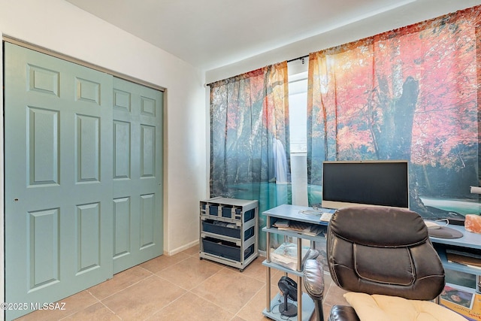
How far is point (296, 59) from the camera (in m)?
2.438
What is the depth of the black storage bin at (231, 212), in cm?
254.3
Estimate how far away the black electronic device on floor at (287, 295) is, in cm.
170.2
